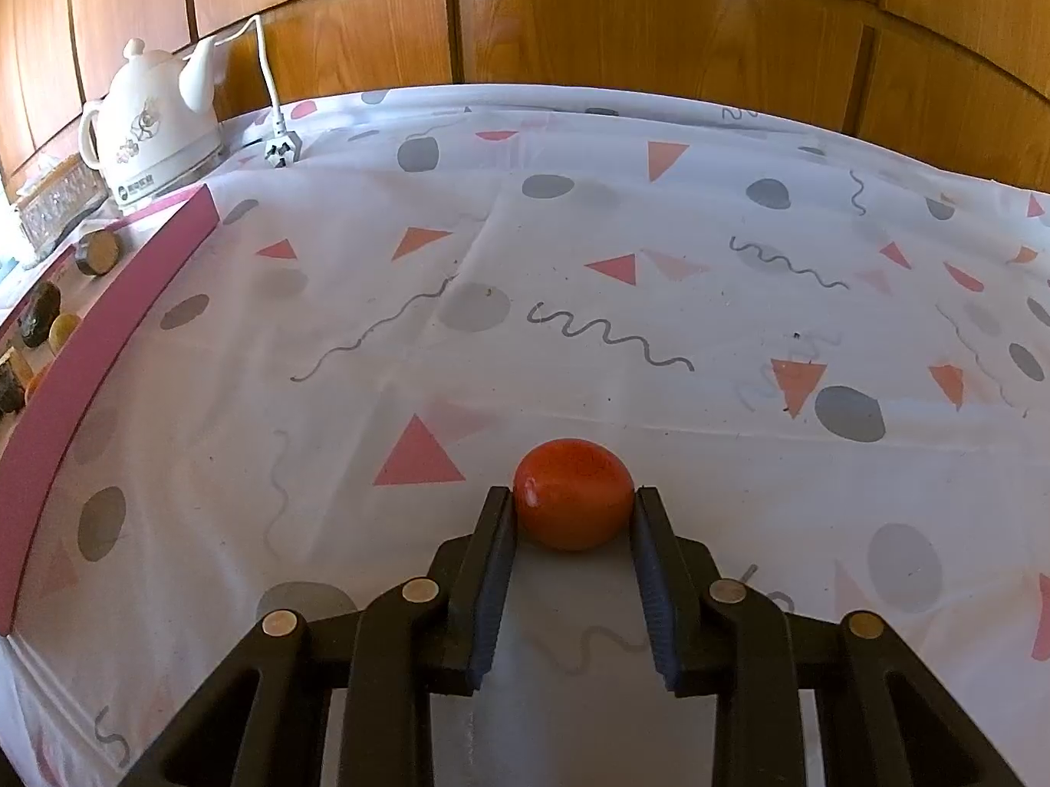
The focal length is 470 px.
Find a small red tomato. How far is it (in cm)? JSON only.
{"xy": [571, 485], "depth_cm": 11.0}
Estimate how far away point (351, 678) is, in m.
0.055
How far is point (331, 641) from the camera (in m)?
0.067
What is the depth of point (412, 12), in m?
0.339
